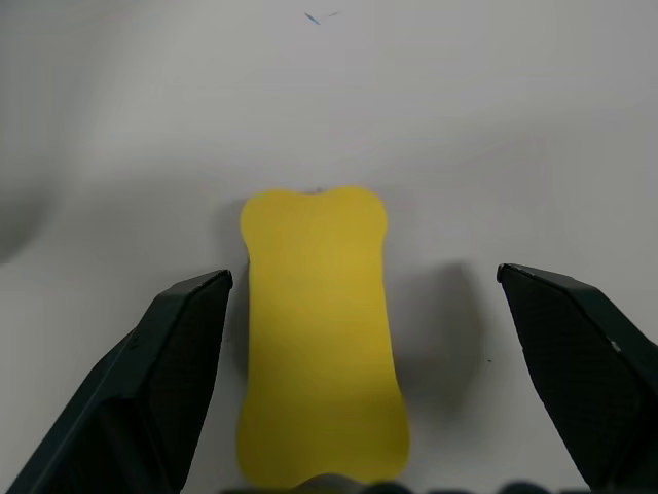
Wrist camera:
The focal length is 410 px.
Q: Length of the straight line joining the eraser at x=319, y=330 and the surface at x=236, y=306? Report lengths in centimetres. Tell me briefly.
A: Looks like 2.6 cm.
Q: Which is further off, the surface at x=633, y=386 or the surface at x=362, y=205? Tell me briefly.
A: The surface at x=362, y=205 sits farther back.
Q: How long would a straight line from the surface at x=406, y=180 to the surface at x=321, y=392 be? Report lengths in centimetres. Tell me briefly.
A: The distance is about 6.4 cm.
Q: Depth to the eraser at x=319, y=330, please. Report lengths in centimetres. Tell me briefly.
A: About 9.0 cm from the camera.
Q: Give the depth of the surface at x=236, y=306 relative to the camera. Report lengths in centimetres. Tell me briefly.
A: The depth is 10.5 cm.
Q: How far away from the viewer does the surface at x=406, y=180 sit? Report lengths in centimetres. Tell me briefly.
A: Roughly 11.7 cm from the viewpoint.
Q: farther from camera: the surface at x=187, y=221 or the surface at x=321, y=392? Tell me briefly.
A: The surface at x=187, y=221, I'd say.
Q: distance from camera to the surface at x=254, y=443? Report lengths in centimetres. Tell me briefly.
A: Roughly 8.2 cm.
